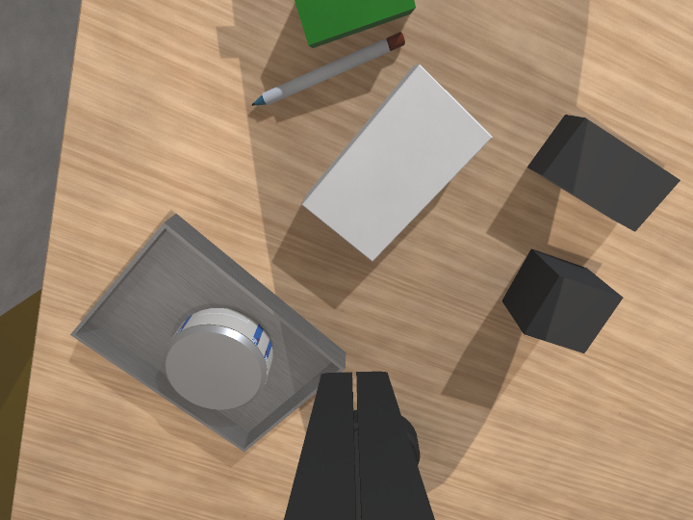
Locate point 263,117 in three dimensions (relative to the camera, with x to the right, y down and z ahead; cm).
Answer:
(-5.9, -10.1, 29.5)

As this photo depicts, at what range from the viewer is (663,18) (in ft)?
0.875

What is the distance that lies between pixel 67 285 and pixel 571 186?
398mm

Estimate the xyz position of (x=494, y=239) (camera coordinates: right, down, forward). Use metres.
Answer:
(0.116, -0.016, 0.328)

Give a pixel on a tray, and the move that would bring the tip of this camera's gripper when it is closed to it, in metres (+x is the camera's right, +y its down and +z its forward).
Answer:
(192, 290), offset (-0.130, -0.004, 0.250)

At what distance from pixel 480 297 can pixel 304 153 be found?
184 millimetres

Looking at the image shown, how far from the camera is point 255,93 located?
0.949 ft

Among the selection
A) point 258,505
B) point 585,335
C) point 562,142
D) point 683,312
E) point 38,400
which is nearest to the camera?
point 562,142

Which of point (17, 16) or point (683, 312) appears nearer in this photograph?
point (683, 312)

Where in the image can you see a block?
[346, 16]

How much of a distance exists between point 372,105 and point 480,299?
0.584 ft

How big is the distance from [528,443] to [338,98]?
0.366 metres

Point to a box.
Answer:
(396, 164)

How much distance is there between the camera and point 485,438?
16.13 inches

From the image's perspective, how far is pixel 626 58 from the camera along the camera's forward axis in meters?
0.276

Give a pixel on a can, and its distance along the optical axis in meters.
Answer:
(218, 358), 0.332 meters

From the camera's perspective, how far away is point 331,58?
11.00 inches

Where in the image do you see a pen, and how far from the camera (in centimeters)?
[331, 69], 27.5 centimeters

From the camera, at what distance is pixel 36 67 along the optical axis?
0.649 metres

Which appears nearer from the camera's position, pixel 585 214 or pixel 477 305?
pixel 585 214

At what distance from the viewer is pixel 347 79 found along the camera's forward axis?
0.933 feet

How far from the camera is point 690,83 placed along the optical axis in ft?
0.922
